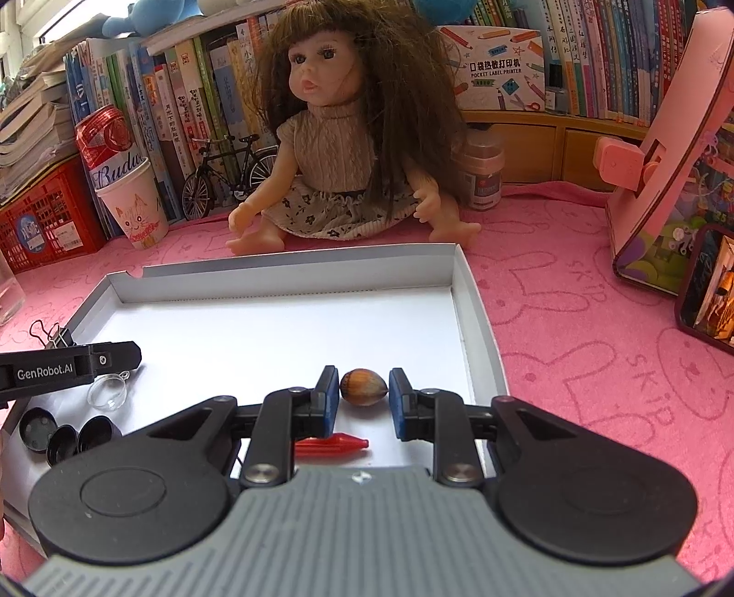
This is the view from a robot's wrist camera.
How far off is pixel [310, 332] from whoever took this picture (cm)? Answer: 21.2
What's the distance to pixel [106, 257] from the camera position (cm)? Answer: 37.0
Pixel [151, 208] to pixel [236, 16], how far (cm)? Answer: 24.8
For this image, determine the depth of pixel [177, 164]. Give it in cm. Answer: 38.0
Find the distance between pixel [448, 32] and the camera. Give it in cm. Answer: 26.3
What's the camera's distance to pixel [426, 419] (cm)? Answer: 9.6
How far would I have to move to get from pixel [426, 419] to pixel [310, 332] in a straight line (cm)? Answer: 12.8
